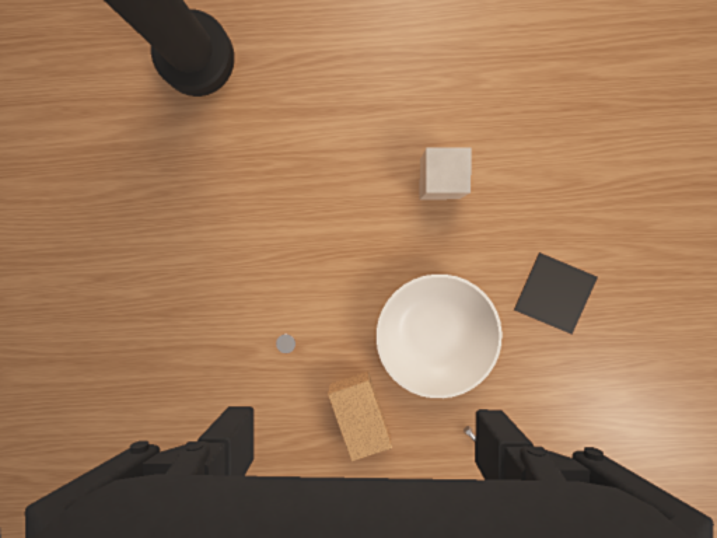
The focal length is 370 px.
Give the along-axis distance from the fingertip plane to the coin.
31.2 cm

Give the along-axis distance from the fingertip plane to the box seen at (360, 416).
28.1 cm

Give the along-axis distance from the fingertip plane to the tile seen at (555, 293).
31.0 cm

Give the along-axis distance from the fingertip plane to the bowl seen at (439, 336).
30.9 cm

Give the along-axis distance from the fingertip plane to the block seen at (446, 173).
26.3 cm

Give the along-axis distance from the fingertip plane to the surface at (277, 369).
31.4 cm

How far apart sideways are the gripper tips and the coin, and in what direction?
9.4 cm left

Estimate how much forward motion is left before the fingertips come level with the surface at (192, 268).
31.2 cm

